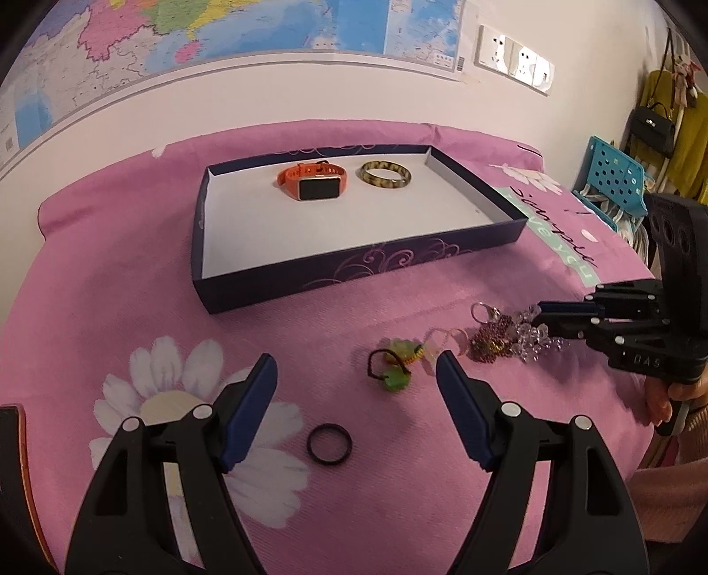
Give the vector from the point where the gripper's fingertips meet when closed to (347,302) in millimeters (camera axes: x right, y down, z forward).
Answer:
(-6, -24, 50)

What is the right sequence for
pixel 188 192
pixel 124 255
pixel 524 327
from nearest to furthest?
pixel 524 327 → pixel 124 255 → pixel 188 192

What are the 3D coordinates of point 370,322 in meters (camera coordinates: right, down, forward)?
(0.009, 0.023, 0.172)

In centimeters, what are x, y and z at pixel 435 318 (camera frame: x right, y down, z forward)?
(5.3, 2.2, 17.8)

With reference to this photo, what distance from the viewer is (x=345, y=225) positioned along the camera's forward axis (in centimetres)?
23.6

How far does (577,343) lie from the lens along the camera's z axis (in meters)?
0.17

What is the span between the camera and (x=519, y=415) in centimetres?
6.7

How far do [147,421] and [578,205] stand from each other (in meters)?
0.66

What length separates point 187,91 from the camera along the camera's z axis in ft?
0.79

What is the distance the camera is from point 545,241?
268mm

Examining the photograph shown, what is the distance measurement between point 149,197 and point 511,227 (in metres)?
0.42

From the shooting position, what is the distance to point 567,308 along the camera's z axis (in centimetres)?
14.9

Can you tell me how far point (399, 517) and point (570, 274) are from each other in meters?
0.28

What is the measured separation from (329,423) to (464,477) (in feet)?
0.26

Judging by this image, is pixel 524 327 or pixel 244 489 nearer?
pixel 244 489

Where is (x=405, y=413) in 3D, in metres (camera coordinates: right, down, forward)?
(0.027, 0.069, 0.132)

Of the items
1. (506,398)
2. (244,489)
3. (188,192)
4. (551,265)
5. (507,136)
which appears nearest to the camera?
(244,489)

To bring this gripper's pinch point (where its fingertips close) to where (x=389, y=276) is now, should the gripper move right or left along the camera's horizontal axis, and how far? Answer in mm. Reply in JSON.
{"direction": "right", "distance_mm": 25}

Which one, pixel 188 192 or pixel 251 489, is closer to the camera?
pixel 251 489

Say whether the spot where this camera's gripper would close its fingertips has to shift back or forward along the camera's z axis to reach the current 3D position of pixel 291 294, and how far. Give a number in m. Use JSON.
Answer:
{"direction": "forward", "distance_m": 0.048}

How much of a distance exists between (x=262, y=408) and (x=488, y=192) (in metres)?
0.30

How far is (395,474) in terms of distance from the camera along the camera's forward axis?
109 mm

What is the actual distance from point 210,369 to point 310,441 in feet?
0.23

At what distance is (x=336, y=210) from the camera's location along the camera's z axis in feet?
0.82

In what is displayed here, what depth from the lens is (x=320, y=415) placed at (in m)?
0.13

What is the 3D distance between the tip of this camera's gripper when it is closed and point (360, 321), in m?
0.04

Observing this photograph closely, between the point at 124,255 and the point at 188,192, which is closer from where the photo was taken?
the point at 124,255
